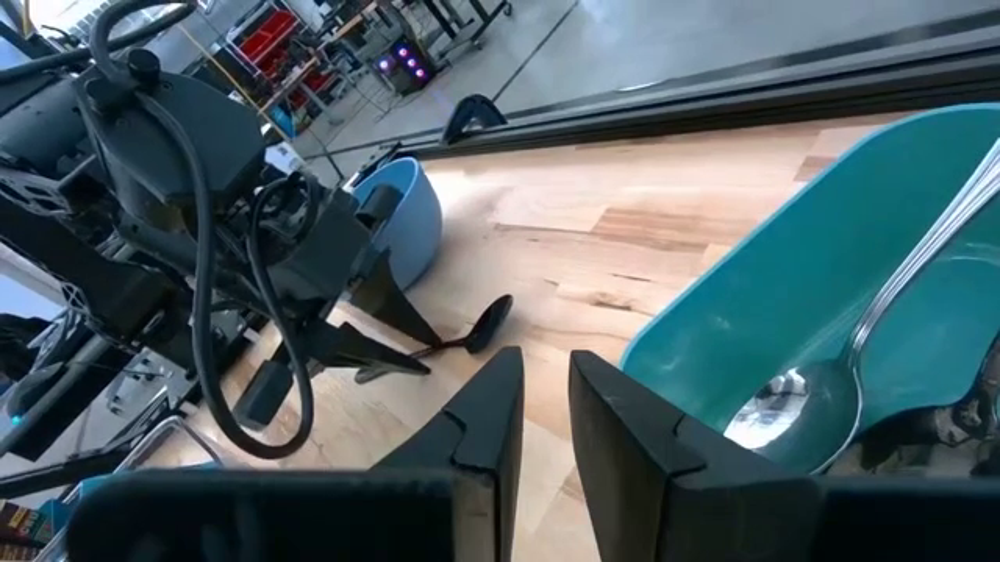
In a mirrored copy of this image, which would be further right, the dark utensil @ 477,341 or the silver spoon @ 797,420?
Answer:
The dark utensil.
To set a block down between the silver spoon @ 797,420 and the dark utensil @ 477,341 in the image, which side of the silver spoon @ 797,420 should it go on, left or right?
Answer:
Left.
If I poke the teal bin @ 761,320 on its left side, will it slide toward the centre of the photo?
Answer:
No.
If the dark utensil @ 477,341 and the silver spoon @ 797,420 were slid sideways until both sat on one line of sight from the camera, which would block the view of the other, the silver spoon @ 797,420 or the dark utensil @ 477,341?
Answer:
The silver spoon.
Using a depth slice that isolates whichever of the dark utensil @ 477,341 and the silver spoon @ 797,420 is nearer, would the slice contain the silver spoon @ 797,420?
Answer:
Yes.
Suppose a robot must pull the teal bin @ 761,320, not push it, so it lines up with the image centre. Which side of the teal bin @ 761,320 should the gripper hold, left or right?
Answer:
Left.
